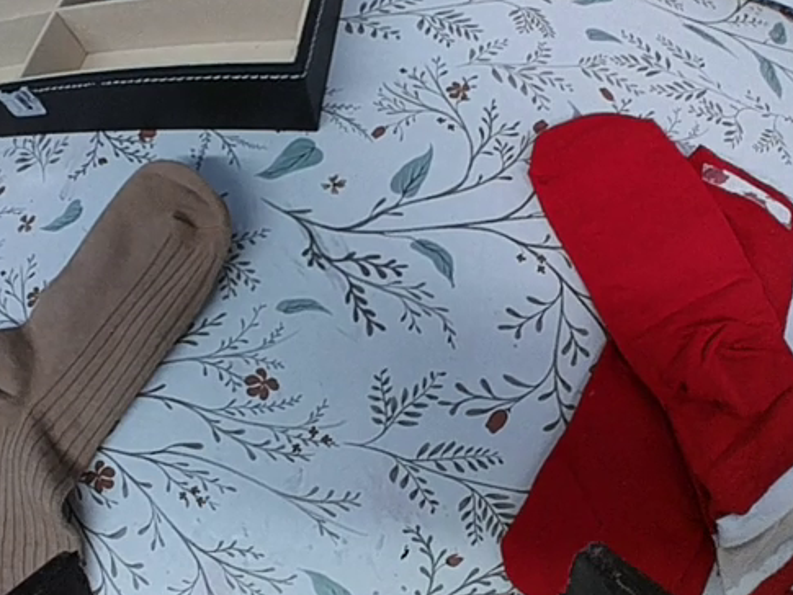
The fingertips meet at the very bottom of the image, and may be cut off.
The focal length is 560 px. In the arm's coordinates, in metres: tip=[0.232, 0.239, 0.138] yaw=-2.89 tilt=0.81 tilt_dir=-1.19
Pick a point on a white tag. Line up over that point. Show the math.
White tag: at (752, 188)
Spot straight below the gripper: (374, 539)
Offset right in the picture ≈ 0.202 m
Offset up in the picture ≈ 0.141 m
Picture right, in the arm's axes = (cos(yaw), sin(yaw)) = (cos(-2.89), sin(-2.89)) = (-0.969, -0.249)
Picture up, in the arm's axes = (-sin(yaw), cos(yaw)) = (0.249, -0.969)
Move = offset right × picture right + offset up × picture up = 0.202 × (-0.969, -0.249) + 0.141 × (0.249, -0.969) = (-0.161, -0.187) m
New position = tip + move = (0.232, 0.239) + (-0.161, -0.187) = (0.071, 0.052) m
Length of the move = √((-0.161)² + (-0.187)²) = 0.247 m
Lined up to begin with (within 0.02 m)? 0.247 ≥ 0.02, so no
